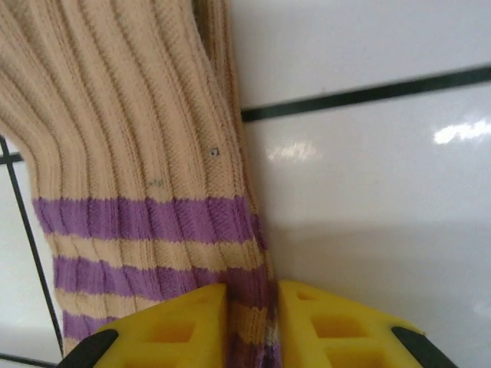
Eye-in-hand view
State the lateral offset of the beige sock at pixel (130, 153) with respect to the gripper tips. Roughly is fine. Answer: About 4 centimeters left, I think.
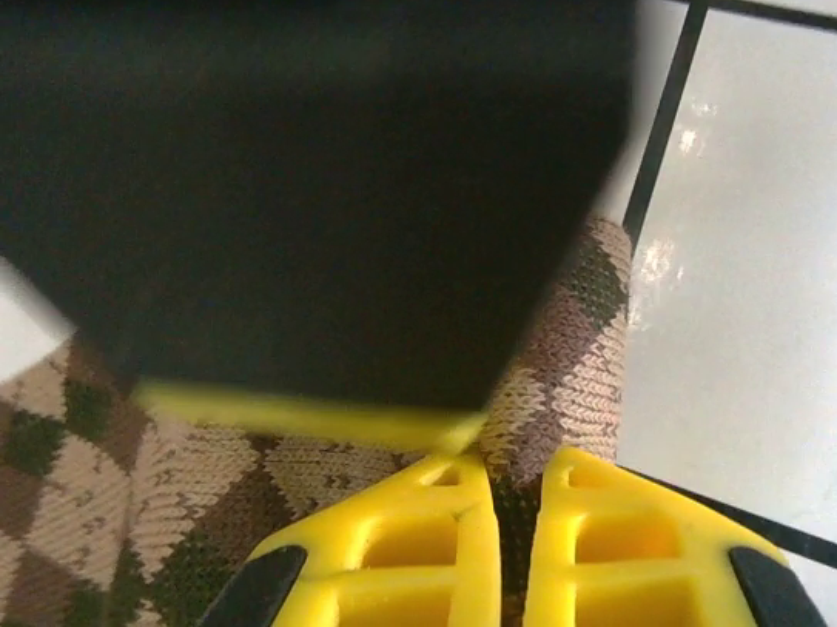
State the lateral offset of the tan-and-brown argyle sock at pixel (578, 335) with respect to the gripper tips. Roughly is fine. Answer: About 1 centimeter right, I think.
